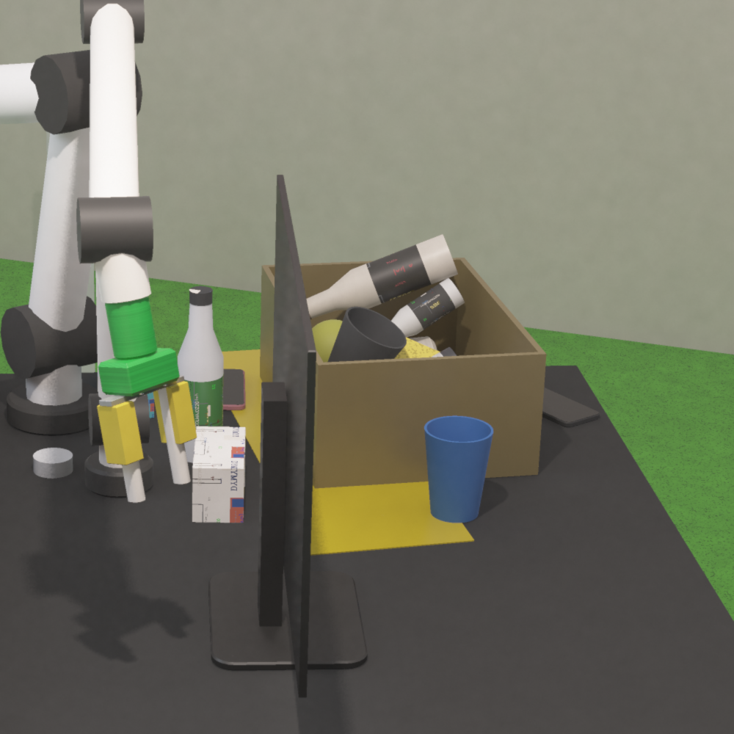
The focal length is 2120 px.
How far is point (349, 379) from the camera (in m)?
2.682
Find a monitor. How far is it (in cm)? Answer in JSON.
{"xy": [286, 515], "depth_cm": 229.5}
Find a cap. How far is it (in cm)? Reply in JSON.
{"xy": [53, 462], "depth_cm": 272.5}
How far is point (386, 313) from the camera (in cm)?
309.0
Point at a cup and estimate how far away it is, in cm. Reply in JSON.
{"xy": [456, 466], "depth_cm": 260.7}
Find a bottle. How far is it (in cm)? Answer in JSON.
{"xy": [202, 364], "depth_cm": 274.4}
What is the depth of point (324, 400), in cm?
268.5
